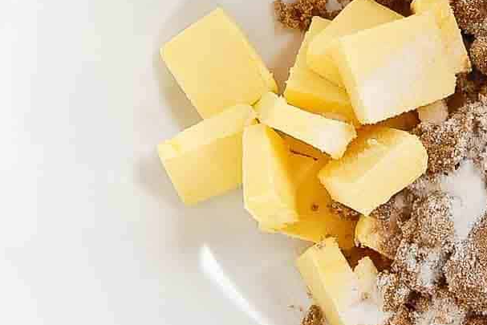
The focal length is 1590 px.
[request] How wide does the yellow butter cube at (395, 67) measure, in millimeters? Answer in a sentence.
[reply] The true width of the yellow butter cube at (395, 67) is 28 millimeters.
